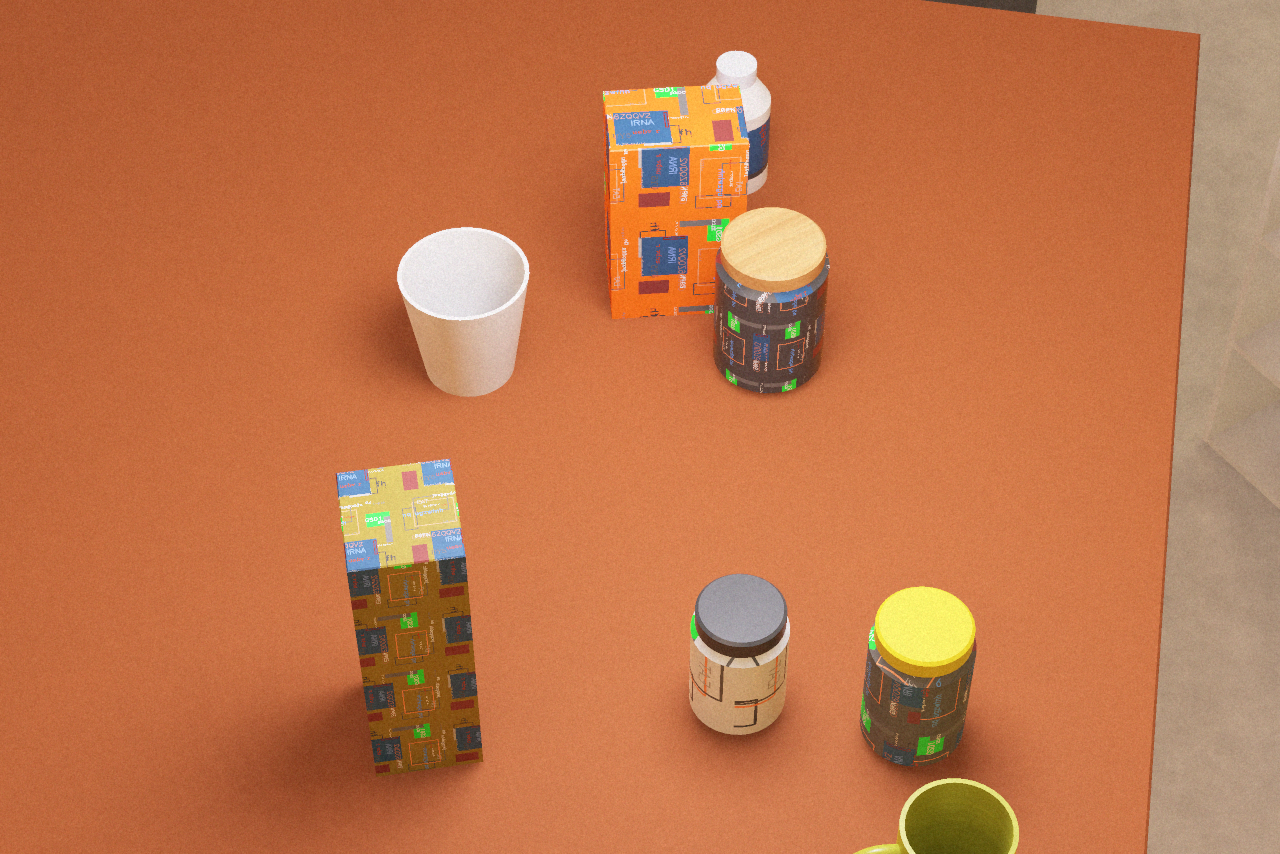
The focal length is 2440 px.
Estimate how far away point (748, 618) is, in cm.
147.6
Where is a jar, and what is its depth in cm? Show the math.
Pixel: (739, 654)
Edges: (690, 653), (787, 655)
Span in pixels = √((787 - 690)² + (655 - 653)²) = 97 px
Actual span ≈ 5.9 cm
Distance from the camera = focal length × actual span / span in pixels = 2440 × 5.9 / 97 = 148.4 cm
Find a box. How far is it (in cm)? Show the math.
Pixel: (411, 615)
Edges: (354, 625), (469, 610)
Span in pixels = √((469 - 354)² + (625 - 610)²) = 116 px
Actual span ≈ 6.6 cm
Distance from the camera = focal length × actual span / span in pixels = 2440 × 6.6 / 116 = 138.8 cm
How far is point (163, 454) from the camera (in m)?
1.692
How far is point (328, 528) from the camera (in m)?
1.648
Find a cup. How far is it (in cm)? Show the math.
Pixel: (465, 289)
Edges: (444, 391), (470, 228)
Span in pixels = √((470 - 444)² + (391 - 228)²) = 165 px
Actual span ≈ 11.6 cm
Distance from the camera = focal length × actual span / span in pixels = 2440 × 11.6 / 165 = 171.5 cm
